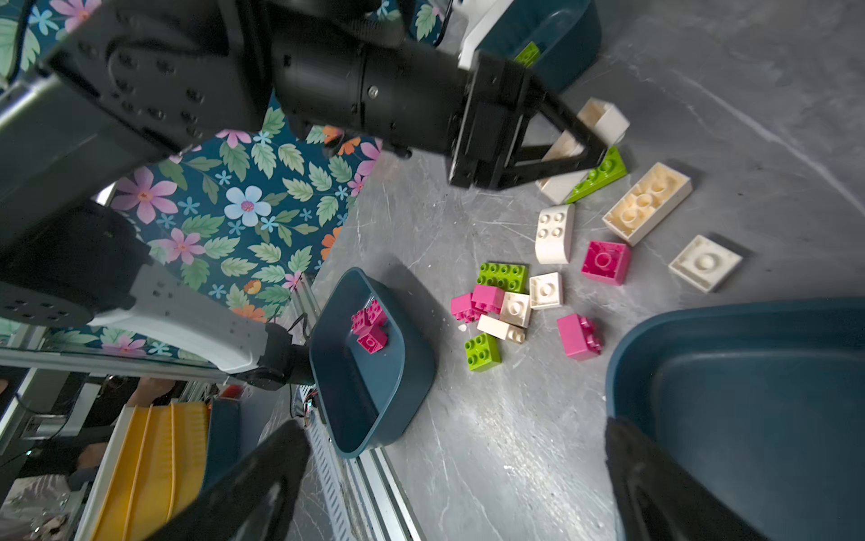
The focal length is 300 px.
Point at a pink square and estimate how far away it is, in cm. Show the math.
Position in the image: (581, 344)
Edge pixels: (562, 342), (593, 332)
Span in the image = √((593 - 562)² + (342 - 332)²) = 33 px
Physical span ≈ 2.7 cm
Depth = focal length × physical span / span in the image = 300 × 2.7 / 33 = 24.5 cm
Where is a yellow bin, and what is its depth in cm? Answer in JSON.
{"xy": [157, 478], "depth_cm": 58.7}
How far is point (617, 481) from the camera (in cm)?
8.6
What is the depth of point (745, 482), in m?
0.189
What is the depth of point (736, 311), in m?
0.170
